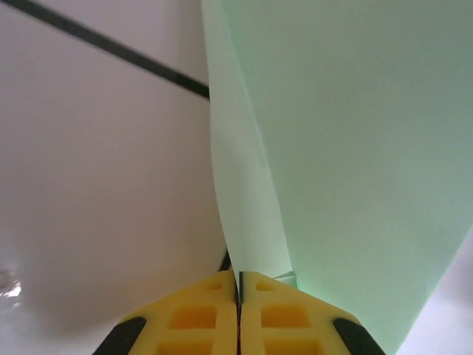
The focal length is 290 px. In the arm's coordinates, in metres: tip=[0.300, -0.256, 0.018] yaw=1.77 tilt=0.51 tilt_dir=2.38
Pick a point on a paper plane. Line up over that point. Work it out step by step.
Paper plane: at (340, 148)
Going straight down, the gripper lands at: (228, 272)
Error right in the picture ≈ 0.046 m
Error up in the picture ≈ 0.043 m
Picture right, in the arm's axes = (cos(yaw), sin(yaw)) = (cos(1.77), sin(1.77)) = (-0.198, 0.980)
Picture up, in the arm's axes = (-sin(yaw), cos(yaw)) = (-0.980, -0.198)
Move = error right · picture right + error up · picture up = 0.046 · (-0.198, 0.980) + 0.043 · (-0.980, -0.198) = (-0.051, 0.037) m
Target = tip + move = (0.300, -0.256) + (-0.051, 0.037) = (0.249, -0.219) m
Distance to move = √((-0.051)² + 0.037²) = 0.063 m
Lined up already (within 0.02 m)? 0.063 ≥ 0.02, so no
